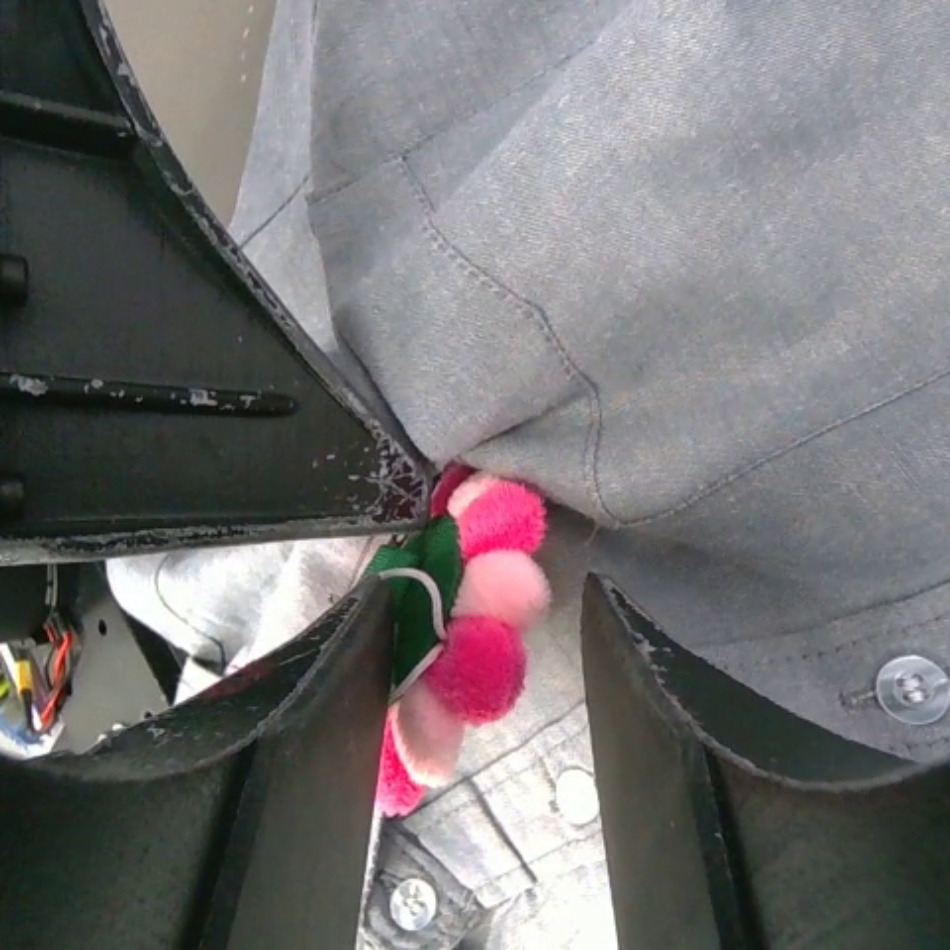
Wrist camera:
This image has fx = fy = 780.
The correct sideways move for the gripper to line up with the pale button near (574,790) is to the right.
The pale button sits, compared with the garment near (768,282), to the left in the photo.
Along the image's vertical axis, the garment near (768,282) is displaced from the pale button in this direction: up.
